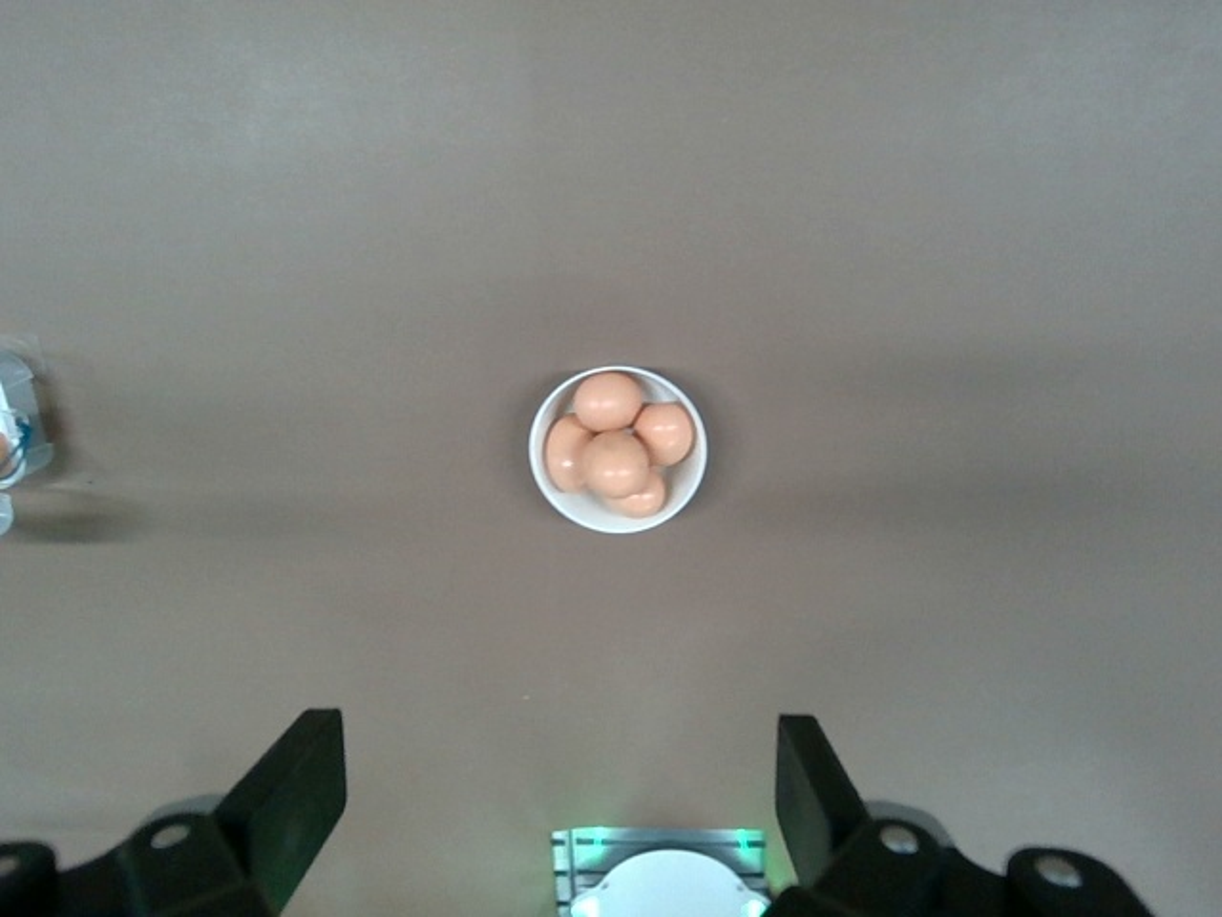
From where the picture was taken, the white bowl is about 20.5 inches away.
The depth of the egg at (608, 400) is 19.1 inches.
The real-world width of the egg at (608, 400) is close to 1.7 inches.
